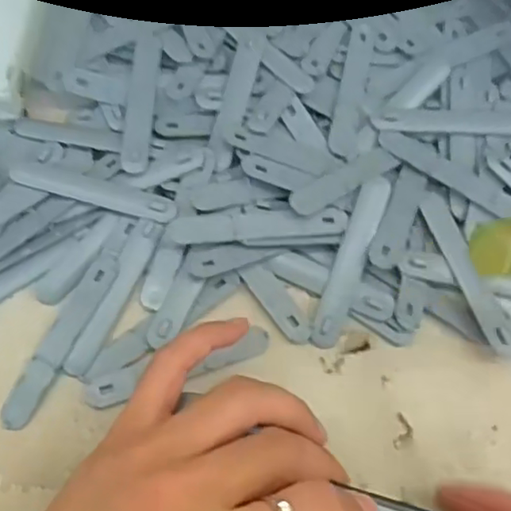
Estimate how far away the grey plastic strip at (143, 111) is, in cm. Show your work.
Endpoints: (149, 32), (132, 173)
Real span ~ 8.3 cm
Span in the image = sqrt((149 - 132)**2 + (173 - 32)**2) = 142 px
Focal length ~ 610 px
Distance = focal length * real span / span in the image = 610 * 8.3 / 142 = 35.7 cm
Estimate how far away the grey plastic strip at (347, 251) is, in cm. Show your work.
Endpoints: (381, 176), (320, 347)
Real span ~ 9.6 cm
Span in the image = sqrt((381 - 320)**2 + (347 - 176)**2) = 182 px
Distance = focal length * real span / span in the image = 610 * 9.6 / 182 = 32.2 cm
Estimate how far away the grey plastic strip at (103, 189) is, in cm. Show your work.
Endpoints: (11, 167), (176, 213)
Real span ~ 9.5 cm
Span in the image = sqrt((176 - 11)**2 + (213 - 167)**2) = 171 px
Distance = focal length * real span / span in the image = 610 * 9.5 / 171 = 33.9 cm
